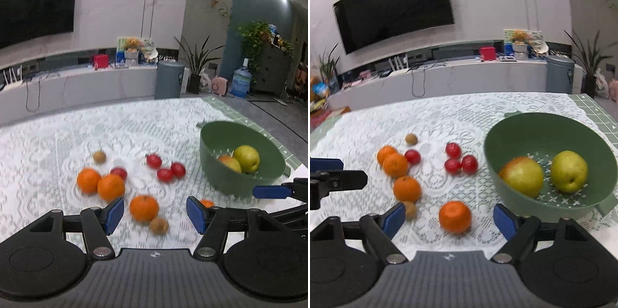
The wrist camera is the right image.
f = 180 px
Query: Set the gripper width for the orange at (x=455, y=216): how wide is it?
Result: 4 cm.
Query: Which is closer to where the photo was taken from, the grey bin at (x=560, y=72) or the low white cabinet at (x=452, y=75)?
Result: The grey bin.
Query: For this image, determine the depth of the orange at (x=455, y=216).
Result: 22 cm.
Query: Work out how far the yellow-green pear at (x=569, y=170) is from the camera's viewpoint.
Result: 21 cm.
